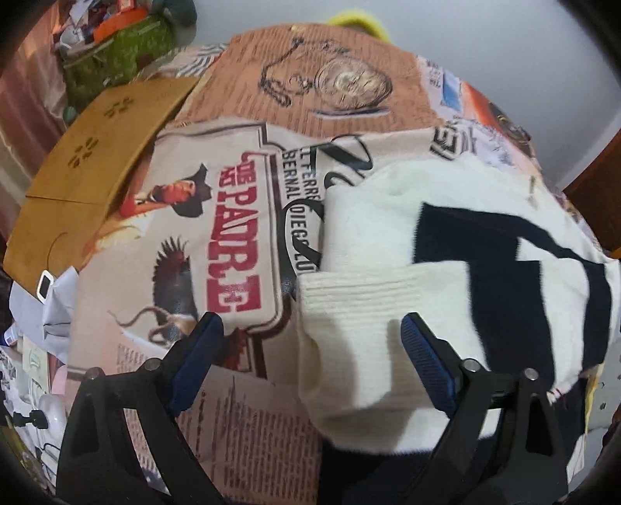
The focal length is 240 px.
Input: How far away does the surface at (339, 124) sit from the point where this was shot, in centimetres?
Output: about 30.7 cm
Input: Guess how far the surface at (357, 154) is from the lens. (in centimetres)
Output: about 22.7 cm
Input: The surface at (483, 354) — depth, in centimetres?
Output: about 11.8 cm
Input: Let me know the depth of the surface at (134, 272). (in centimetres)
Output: about 14.2 cm
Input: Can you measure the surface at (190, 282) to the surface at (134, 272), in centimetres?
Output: about 4.9 cm
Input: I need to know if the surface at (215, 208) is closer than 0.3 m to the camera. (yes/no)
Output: yes
